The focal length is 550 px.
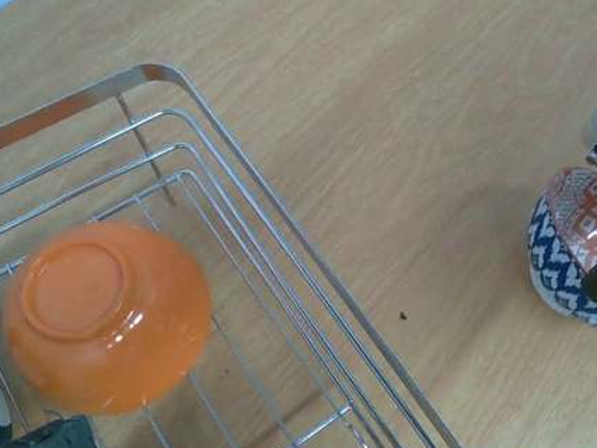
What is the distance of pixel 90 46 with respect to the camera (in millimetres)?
463

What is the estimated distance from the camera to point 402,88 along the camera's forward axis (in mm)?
445

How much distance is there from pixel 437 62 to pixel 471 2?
0.078 m

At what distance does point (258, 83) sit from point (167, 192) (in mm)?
118

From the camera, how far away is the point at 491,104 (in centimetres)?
43.8

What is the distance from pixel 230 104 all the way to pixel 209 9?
3.93 inches

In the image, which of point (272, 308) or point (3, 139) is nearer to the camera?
point (3, 139)

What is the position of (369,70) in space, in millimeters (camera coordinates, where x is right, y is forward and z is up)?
(58, 453, 125)

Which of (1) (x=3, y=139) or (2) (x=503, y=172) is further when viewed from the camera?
(2) (x=503, y=172)

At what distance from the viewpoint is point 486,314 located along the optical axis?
0.363 m

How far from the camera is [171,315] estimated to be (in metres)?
0.303

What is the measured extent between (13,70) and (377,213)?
304 mm

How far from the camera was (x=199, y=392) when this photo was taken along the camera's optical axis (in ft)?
1.123

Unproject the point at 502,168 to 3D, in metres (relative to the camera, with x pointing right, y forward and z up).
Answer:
(0.157, 0.412, 0.043)

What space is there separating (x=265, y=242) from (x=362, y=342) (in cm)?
9.7

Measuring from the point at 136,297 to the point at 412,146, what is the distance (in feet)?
0.778

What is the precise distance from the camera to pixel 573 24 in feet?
1.561

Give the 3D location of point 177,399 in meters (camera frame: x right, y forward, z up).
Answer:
(-0.075, 0.343, -0.110)

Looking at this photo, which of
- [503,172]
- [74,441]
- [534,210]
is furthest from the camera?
[503,172]

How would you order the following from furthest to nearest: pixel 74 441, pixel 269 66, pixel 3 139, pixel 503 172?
pixel 269 66
pixel 503 172
pixel 3 139
pixel 74 441

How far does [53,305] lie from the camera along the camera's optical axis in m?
0.290

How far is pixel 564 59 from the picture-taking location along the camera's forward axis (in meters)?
0.459

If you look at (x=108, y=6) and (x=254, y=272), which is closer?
(x=254, y=272)
